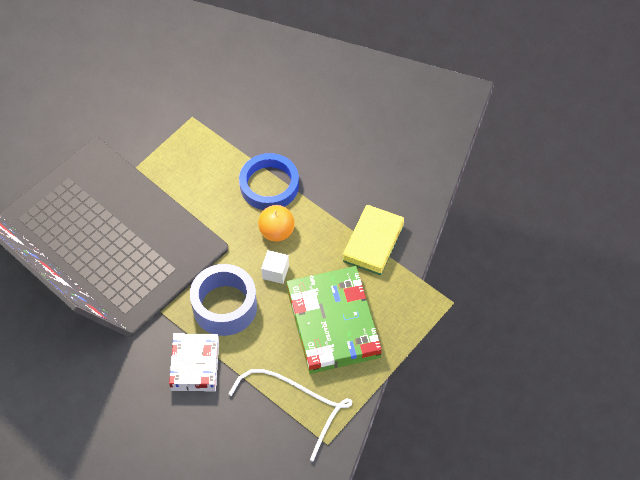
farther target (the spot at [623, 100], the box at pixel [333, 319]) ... spot at [623, 100]
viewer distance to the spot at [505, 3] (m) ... 3.26
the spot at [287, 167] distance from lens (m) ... 2.06
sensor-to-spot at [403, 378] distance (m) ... 2.71
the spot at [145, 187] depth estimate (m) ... 2.06
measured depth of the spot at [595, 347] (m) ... 2.74
